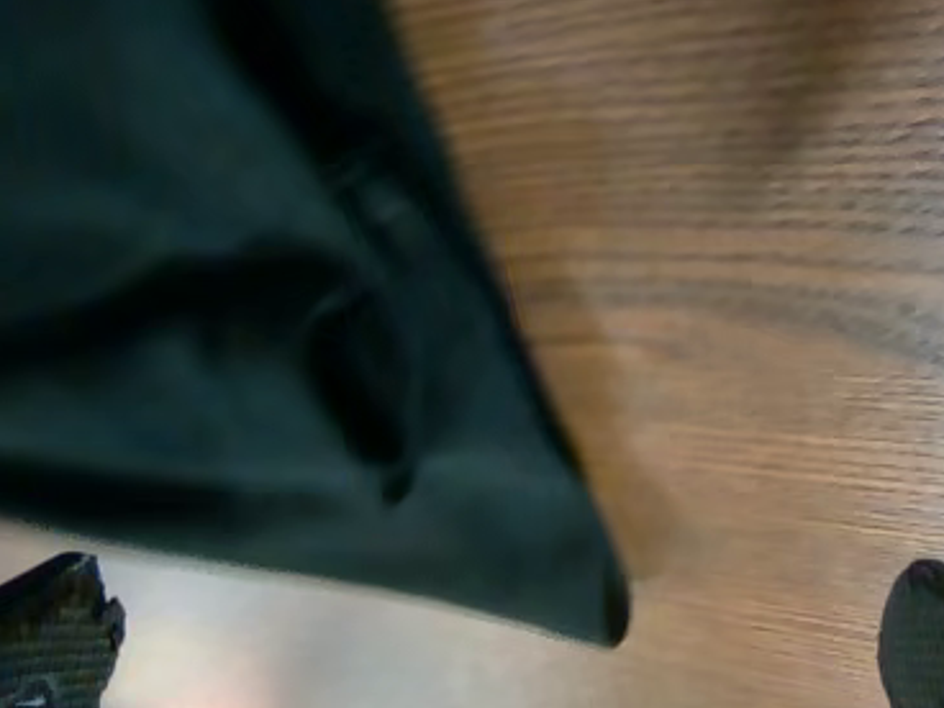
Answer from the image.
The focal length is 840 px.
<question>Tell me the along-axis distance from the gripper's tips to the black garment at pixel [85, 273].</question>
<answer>4.0 in</answer>
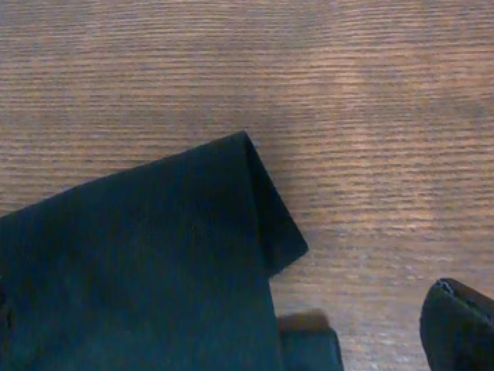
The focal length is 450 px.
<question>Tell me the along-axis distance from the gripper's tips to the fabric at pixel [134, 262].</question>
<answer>1.8 in</answer>
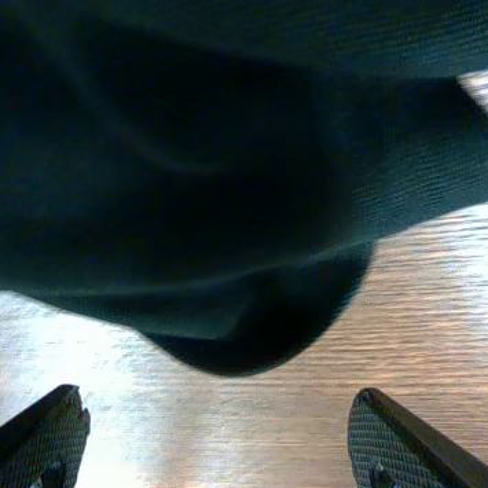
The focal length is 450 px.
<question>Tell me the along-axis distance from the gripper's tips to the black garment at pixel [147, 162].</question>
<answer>1.0 in</answer>
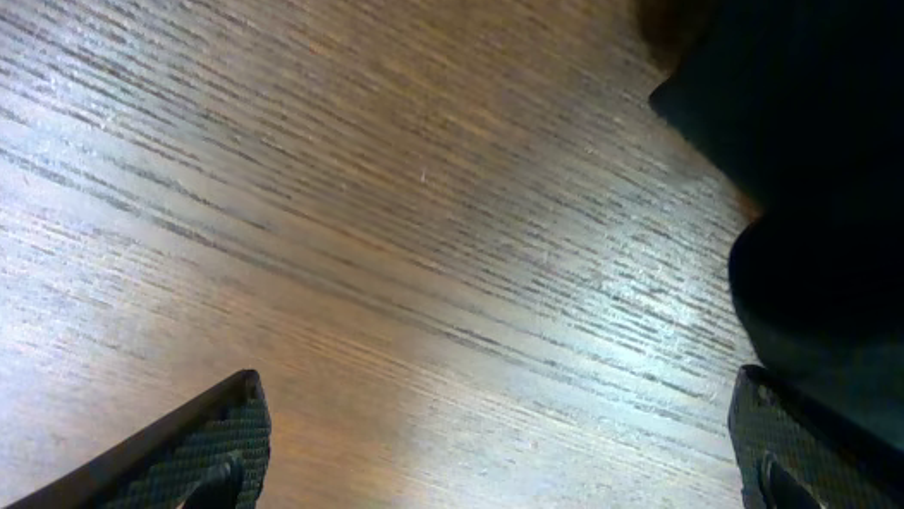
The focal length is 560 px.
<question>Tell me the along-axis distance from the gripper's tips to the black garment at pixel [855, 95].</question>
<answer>0.4 in</answer>
